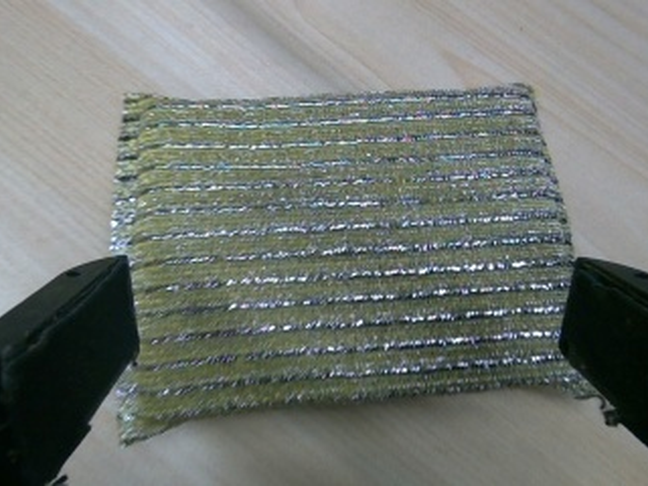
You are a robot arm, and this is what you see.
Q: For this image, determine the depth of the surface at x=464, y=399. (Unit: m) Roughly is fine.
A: 0.13 m
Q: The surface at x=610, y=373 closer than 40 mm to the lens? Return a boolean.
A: False
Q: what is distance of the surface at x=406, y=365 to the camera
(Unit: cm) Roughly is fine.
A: 13 cm
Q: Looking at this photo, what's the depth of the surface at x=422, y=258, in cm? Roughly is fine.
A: 13 cm
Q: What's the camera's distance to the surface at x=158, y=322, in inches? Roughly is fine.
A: 5 in
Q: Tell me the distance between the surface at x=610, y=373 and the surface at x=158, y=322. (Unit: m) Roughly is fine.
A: 0.11 m
